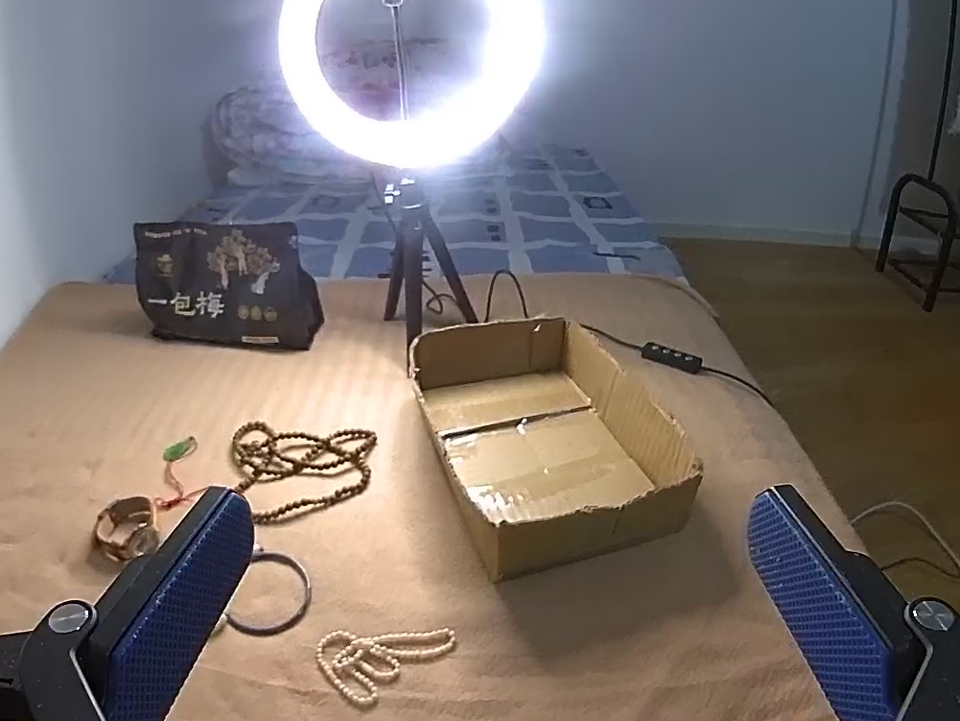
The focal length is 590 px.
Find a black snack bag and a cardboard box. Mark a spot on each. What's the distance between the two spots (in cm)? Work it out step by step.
Black snack bag: pixel (206, 280), depth: about 63.7 cm
Cardboard box: pixel (563, 462), depth: about 49.4 cm
Gap in the image plane: about 43.5 cm
Depth gap = 63.7 - 49.4 = 14.3 cm
Total distance = sqrt(gap in the image plane^2 + depth gap^2) = sqrt(43.5^2 + 14.3^2) = 45.8 cm
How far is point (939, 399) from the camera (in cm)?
111.6
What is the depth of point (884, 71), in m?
1.696
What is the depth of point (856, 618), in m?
0.066
